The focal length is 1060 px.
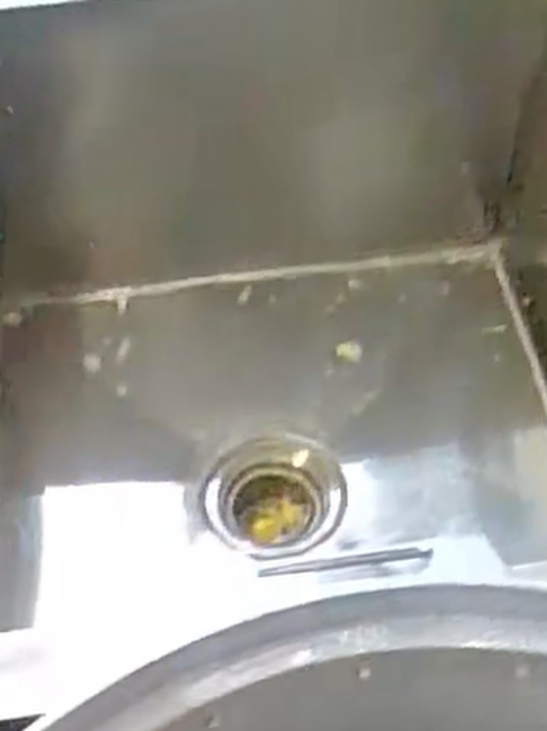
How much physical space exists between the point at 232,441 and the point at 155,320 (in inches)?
5.50

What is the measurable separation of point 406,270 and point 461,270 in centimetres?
5.2

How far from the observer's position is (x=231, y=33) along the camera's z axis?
2.750 feet

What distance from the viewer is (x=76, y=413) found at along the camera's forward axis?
37.69 inches

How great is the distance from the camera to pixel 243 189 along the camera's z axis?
3.183 feet

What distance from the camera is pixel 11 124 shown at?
0.86m

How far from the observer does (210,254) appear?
1017 millimetres

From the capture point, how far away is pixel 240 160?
3.110ft

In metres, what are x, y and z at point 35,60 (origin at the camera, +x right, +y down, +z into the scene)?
(-0.182, -0.232, 0.823)

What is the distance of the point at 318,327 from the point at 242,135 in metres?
0.19

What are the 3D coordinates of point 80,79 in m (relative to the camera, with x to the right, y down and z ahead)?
(-0.152, -0.224, 0.847)

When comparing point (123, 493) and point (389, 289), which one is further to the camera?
point (389, 289)

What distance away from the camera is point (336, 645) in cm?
42.2

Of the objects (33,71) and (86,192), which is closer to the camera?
(33,71)

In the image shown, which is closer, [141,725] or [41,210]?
[141,725]

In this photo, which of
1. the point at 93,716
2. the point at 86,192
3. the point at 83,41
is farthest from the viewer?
the point at 86,192

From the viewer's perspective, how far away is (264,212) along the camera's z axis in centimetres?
99.1

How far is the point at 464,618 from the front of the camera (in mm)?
420

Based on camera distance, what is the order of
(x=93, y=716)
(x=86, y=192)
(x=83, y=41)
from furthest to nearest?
1. (x=86, y=192)
2. (x=83, y=41)
3. (x=93, y=716)

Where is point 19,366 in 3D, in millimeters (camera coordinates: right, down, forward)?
(-232, 1, 976)

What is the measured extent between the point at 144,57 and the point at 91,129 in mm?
85

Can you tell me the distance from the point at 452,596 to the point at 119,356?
2.006ft

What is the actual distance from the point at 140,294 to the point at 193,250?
0.07 metres
